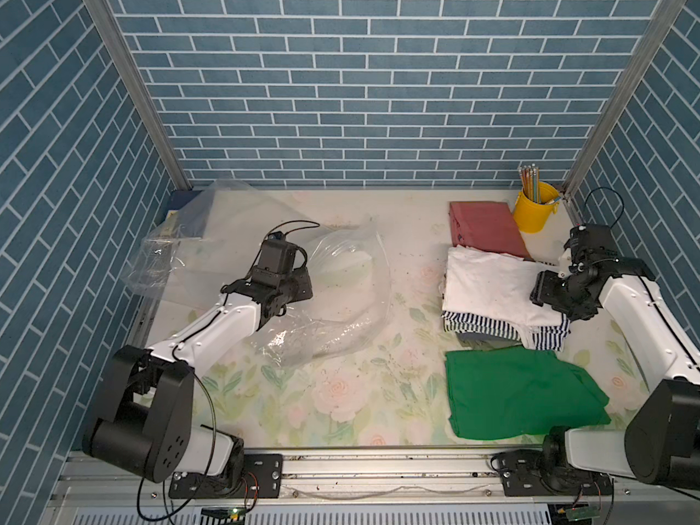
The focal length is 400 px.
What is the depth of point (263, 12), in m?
0.87
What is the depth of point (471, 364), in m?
0.88
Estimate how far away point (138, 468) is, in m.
0.42
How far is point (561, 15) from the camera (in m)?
0.88
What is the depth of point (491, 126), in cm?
109.6
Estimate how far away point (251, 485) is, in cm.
73.5
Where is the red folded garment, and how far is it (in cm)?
(492, 226), 113.1 cm
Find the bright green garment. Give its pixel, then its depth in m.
(498, 391), 0.849 m
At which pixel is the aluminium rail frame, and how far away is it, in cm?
(368, 498), 73.2 cm
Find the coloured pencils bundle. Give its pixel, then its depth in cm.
(529, 174), 104.3 cm
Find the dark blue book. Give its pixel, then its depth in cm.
(188, 211), 115.3 cm
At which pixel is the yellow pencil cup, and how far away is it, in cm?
(531, 218), 112.7 cm
